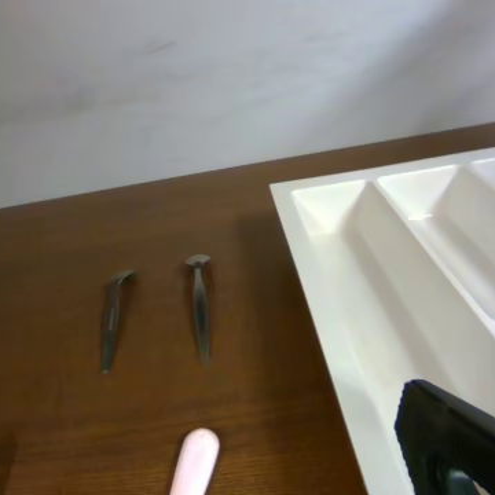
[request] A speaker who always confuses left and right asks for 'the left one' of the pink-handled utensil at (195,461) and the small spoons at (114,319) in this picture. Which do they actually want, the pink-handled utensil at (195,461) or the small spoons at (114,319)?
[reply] the pink-handled utensil
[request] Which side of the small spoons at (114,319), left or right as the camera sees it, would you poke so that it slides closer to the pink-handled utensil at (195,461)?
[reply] left
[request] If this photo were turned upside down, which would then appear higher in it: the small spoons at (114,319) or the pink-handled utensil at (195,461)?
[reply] the pink-handled utensil
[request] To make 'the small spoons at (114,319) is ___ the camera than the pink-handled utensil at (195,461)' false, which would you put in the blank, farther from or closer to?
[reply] closer to
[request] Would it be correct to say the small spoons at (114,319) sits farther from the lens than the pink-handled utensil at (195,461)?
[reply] yes
